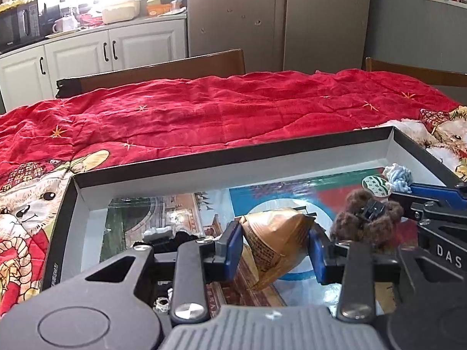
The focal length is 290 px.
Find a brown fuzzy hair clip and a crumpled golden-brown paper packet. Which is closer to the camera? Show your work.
Brown fuzzy hair clip: at (365, 222), depth ≈ 17.8 cm
Crumpled golden-brown paper packet: at (274, 242), depth ≈ 13.3 cm
Comparison: 13.3 < 17.8
Closer to the camera: crumpled golden-brown paper packet
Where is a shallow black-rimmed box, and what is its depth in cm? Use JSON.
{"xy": [239, 152], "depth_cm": 24.1}
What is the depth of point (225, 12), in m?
1.137
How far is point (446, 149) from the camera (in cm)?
33.3
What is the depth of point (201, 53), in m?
1.206
